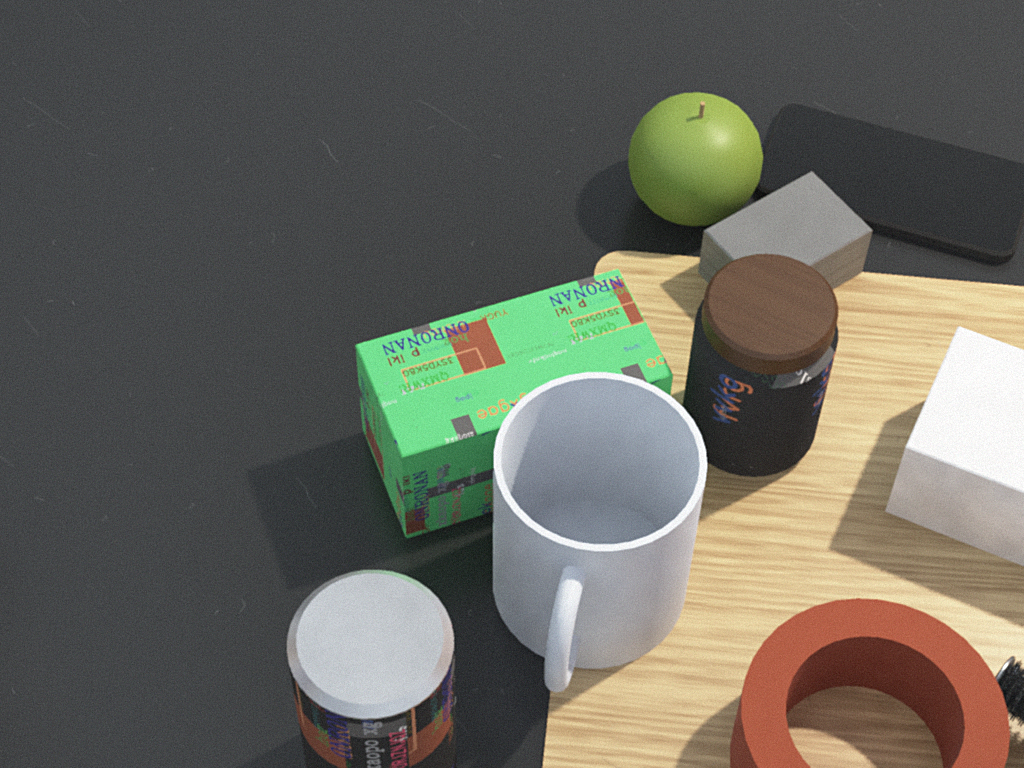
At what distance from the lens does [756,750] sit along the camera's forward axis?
0.83m

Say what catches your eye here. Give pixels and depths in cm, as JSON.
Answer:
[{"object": "box", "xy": [477, 381], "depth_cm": 91.3}, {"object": "can", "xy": [374, 674], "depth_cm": 77.2}]

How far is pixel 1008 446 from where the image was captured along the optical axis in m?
0.91

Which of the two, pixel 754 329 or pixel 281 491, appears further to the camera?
pixel 281 491

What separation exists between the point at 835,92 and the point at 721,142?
136 mm

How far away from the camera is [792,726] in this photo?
89.4 cm

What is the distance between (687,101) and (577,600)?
1.043ft

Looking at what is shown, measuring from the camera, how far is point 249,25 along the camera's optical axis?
1146mm

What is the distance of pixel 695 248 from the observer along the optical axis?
3.461 ft

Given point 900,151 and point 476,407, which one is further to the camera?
point 900,151

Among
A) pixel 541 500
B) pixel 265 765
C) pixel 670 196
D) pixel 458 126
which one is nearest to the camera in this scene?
pixel 265 765

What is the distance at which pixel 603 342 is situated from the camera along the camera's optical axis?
92.7 centimetres

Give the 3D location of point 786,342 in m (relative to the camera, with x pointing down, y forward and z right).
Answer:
(-0.019, 0.893, 0.123)

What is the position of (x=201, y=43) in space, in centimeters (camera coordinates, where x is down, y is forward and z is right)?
(-19.5, 113.8, -17.8)

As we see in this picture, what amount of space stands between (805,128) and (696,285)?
12.4 cm

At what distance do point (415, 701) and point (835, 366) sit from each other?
0.34 m

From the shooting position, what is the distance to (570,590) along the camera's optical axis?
82.7 centimetres

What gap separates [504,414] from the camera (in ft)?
2.96
